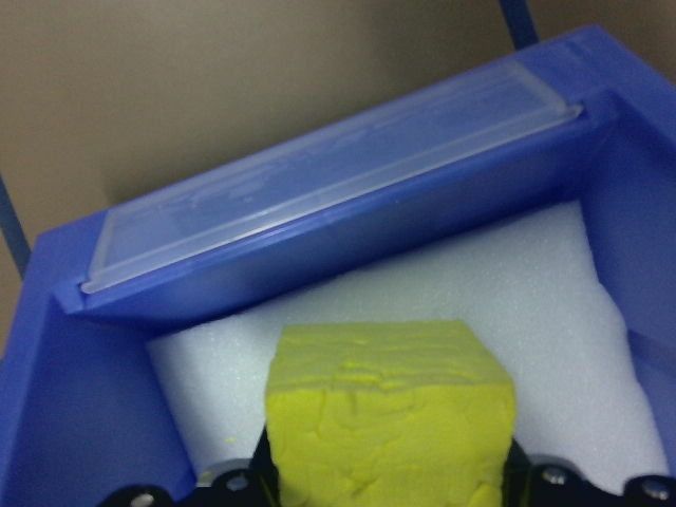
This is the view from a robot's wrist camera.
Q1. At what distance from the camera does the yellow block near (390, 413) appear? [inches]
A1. 5.3 inches.

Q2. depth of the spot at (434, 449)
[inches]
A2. 5.3 inches.

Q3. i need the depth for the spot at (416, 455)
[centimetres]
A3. 13.4 centimetres.

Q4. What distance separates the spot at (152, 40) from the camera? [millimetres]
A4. 215 millimetres.

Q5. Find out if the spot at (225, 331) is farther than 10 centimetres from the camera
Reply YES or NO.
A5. YES.

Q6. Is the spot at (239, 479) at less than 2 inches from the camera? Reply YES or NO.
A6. NO.

